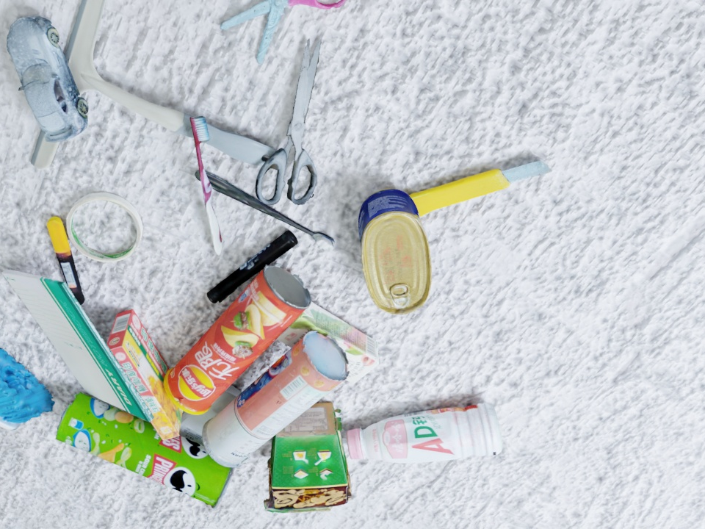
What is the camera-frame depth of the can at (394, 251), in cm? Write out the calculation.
Opposite edges: (388, 189), (402, 313)
Actual size across the line of sight ~ 13.9 cm
Apparent size = sqrt((402 - 388)**2 + (313 - 189)**2) = 125 px
Focal length ~ 670 px
Distance = focal length * actual size / apparent size = 670 * 13.9 / 125 = 74.5 cm
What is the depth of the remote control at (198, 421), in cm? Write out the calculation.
Opposite edges: (231, 385), (191, 440)
Actual size across the line of sight ~ 9.4 cm
Apparent size = sqrt((231 - 191)**2 + (440 - 385)**2) = 68 px
Distance = focal length * actual size / apparent size = 670 * 9.4 / 68 = 92.6 cm
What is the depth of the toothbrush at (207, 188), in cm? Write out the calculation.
Opposite edges: (197, 117), (220, 254)
Actual size across the line of sight ~ 14.9 cm
Apparent size = sqrt((220 - 197)**2 + (254 - 117)**2) = 139 px
Distance = focal length * actual size / apparent size = 670 * 14.9 / 139 = 71.8 cm
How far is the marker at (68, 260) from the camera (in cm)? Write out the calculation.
Opposite edges: (54, 215), (79, 303)
Actual size across the line of sight ~ 10.8 cm
Apparent size = sqrt((79 - 54)**2 + (303 - 215)**2) = 91 px
Distance = focal length * actual size / apparent size = 670 * 10.8 / 91 = 79.5 cm
